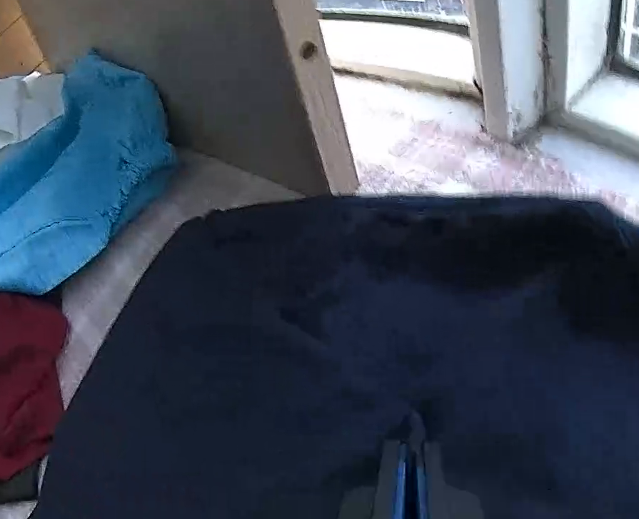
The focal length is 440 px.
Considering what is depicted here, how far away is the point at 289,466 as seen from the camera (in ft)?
0.422

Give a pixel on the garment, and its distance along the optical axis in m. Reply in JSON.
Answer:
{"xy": [481, 362], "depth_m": 0.130}

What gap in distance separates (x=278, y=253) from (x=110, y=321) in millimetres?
116

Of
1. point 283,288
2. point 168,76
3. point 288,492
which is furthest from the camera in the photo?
point 168,76

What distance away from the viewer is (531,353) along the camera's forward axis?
127 mm

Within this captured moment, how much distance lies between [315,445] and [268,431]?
18mm

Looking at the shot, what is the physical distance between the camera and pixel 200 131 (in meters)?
0.266

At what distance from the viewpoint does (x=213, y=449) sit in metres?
0.135

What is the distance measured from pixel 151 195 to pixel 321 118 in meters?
0.144

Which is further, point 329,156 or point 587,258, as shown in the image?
point 329,156

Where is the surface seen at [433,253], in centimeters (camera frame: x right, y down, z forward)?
(4.3, -0.3, 16.2)

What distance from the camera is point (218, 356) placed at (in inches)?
6.31

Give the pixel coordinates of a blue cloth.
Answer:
(37, 198)

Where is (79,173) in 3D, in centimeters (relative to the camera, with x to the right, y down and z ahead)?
(-16.4, -6.3, 26.2)

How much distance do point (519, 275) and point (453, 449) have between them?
0.223 ft

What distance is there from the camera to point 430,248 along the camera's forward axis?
163mm

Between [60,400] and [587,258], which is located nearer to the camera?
[587,258]

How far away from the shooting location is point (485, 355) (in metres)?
0.131

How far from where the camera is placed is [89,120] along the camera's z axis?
27.4 cm
